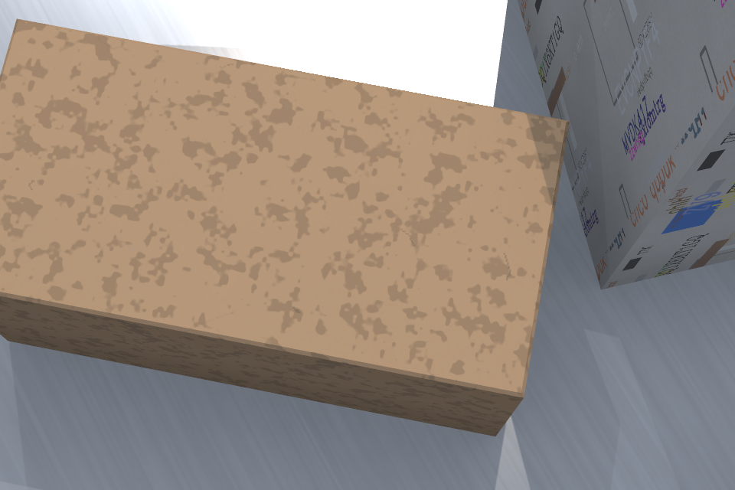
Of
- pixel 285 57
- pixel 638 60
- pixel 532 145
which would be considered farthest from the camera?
pixel 285 57

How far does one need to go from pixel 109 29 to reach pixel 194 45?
2.5 centimetres

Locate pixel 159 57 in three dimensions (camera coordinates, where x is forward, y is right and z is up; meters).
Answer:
(0.311, -0.048, 0.043)

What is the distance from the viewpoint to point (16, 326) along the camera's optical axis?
0.331 m

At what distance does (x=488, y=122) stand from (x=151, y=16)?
0.400 feet

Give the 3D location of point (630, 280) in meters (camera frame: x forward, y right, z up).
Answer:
(0.358, 0.070, -0.009)

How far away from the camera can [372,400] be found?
1.095 ft

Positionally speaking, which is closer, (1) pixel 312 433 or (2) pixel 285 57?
(1) pixel 312 433

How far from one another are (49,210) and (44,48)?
3.9 centimetres

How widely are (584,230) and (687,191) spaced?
0.083 meters

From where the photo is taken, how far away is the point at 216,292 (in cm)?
29.6

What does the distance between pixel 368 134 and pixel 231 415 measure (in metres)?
0.090

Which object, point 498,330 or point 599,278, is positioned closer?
point 498,330

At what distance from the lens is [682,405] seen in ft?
1.160

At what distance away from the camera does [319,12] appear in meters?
0.383

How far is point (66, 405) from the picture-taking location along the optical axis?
352 millimetres

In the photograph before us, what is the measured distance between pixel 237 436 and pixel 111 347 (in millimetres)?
42

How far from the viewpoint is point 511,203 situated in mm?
302

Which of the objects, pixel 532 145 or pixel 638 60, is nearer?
pixel 638 60

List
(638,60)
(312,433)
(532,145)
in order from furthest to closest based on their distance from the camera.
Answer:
(312,433), (532,145), (638,60)

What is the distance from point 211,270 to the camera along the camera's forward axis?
0.976ft

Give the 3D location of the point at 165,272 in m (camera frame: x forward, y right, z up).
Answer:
(0.297, -0.044, -0.006)

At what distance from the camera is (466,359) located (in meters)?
0.293
